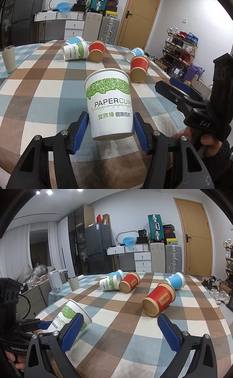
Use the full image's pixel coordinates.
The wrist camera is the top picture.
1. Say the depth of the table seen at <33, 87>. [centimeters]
19.9 centimeters.
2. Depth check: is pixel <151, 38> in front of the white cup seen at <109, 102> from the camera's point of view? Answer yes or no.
No.
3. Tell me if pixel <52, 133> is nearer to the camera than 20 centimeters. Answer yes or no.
Yes.
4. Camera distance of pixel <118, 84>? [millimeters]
127 millimeters.
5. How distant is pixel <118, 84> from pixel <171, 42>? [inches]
106.5 inches.
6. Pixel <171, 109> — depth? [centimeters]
30.0 centimeters.
